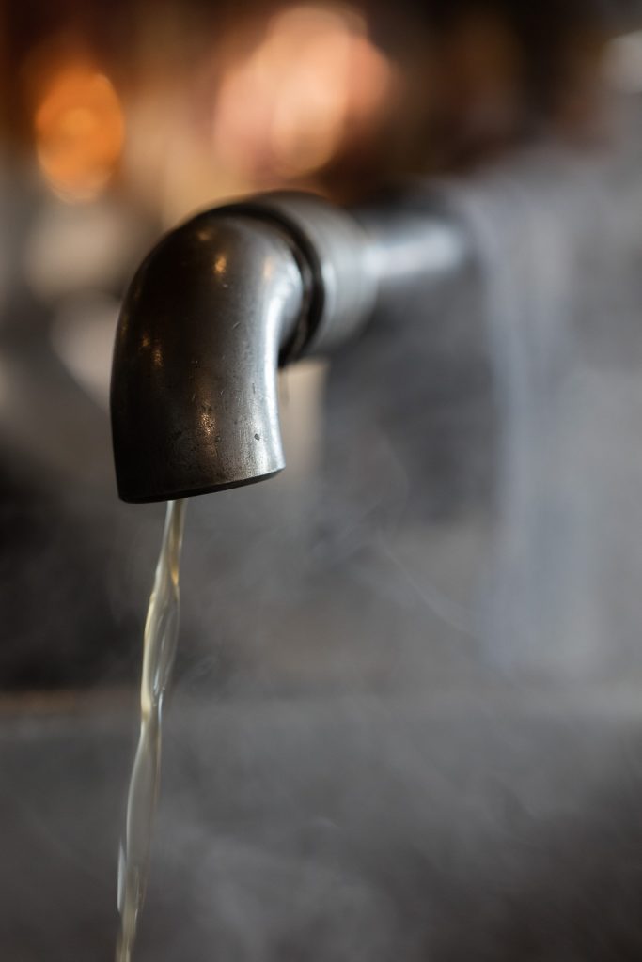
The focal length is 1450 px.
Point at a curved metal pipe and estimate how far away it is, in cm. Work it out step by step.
Position in the image: (247, 329)
Opposite edges: (115, 458), (398, 205)
Size in pixels = sqrt((398 - 115)**2 + (458 - 205)**2) = 380 px
Actual size ~ 9.5 cm
Distance = focal length * actual size / size in pixels = 1450 * 9.5 / 380 = 36.2 cm
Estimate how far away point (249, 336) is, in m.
0.359
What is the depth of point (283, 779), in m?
0.497
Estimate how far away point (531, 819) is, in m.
0.506
